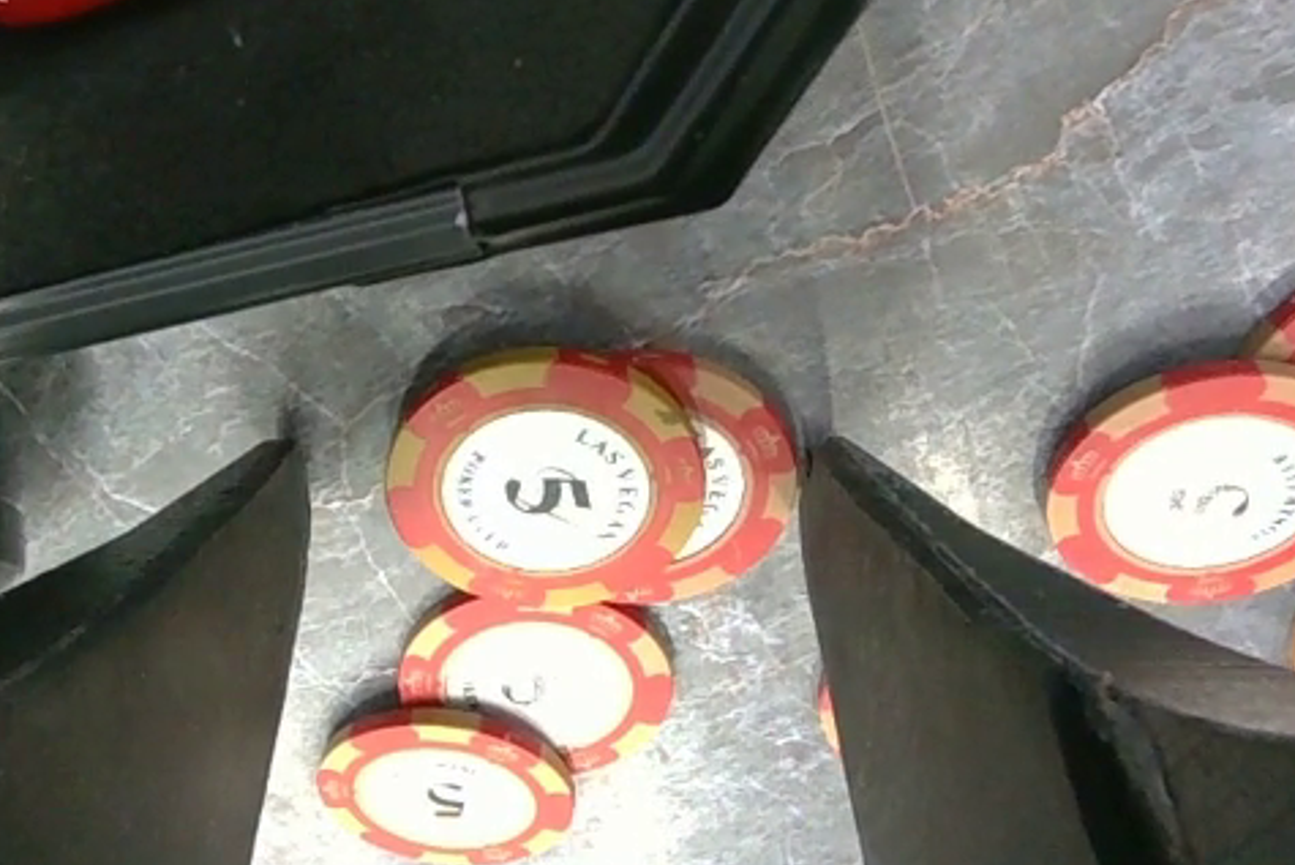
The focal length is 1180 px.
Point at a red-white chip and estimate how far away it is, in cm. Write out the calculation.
Pixel: (543, 667)
Opposite edges: (429, 622), (664, 717)
Span in the image = √((664 - 429)² + (717 - 622)²) = 253 px
Physical span ≈ 3.8 cm
Distance from the camera = focal length × physical span / span in the image = 1180 × 3.8 / 253 = 17.7 cm
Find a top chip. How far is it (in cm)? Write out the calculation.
Pixel: (543, 462)
Opposite edges: (388, 478), (702, 478)
Span in the image = 702 - 388 = 314 px
Physical span ≈ 3.9 cm
Distance from the camera = focal length × physical span / span in the image = 1180 × 3.9 / 314 = 14.7 cm
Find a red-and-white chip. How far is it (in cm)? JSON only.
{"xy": [1220, 465], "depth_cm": 14.5}
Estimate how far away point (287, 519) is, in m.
0.137
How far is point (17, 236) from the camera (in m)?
0.076
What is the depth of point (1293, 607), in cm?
16.6
